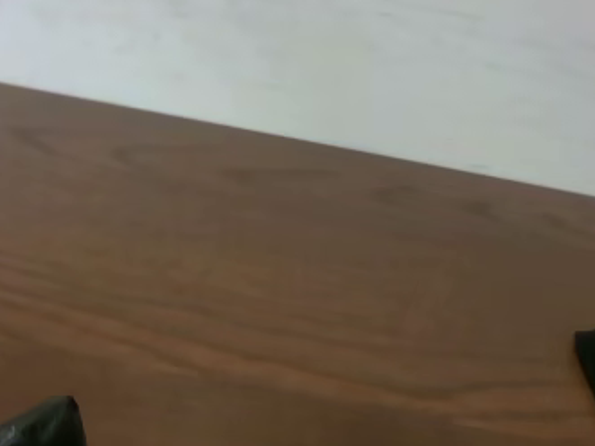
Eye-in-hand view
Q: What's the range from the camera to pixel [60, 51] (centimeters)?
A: Close to 61.2 cm.
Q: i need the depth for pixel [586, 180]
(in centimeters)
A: Looks like 57.2 cm.
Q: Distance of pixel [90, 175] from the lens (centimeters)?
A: Approximately 49.9 cm.
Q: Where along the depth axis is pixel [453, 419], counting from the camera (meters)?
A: Depth: 0.314 m.
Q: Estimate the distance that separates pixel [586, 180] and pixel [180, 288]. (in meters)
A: Estimated: 0.425 m.
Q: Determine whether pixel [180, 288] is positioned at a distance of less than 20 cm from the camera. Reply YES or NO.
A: NO
